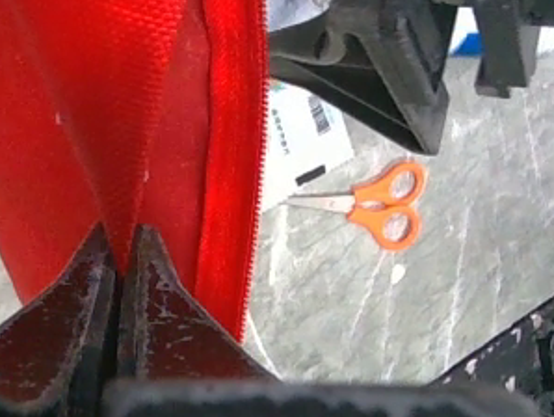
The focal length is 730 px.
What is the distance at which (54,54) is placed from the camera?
123 mm

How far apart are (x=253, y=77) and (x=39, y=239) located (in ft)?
0.211

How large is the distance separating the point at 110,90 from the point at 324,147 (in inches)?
9.20

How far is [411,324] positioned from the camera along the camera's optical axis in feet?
1.338

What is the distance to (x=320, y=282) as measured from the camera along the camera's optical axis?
0.361m

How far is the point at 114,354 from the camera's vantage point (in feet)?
0.293

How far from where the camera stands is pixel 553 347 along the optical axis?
1.558ft

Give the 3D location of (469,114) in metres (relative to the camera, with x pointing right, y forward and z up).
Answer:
(0.100, 0.403, 0.050)

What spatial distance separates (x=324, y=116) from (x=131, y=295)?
247 millimetres

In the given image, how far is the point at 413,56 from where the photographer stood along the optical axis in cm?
17.6

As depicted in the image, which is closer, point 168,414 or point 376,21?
point 168,414

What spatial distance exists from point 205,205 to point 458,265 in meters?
0.272

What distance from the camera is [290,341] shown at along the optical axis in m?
0.357

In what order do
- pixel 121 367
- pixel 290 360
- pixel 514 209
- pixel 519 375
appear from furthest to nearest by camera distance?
1. pixel 519 375
2. pixel 514 209
3. pixel 290 360
4. pixel 121 367

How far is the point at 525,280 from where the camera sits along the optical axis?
46.2cm

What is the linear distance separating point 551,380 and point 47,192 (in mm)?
408

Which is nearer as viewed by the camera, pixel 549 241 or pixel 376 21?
pixel 376 21

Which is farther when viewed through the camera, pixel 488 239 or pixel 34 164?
pixel 488 239

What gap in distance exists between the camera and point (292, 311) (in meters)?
0.354

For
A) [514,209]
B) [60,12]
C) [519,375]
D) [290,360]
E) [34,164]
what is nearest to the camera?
[60,12]

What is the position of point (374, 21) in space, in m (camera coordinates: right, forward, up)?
(0.021, 0.162, 0.041)

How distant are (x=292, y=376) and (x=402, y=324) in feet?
0.241

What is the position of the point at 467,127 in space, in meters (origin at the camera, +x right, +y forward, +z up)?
(0.100, 0.405, 0.044)
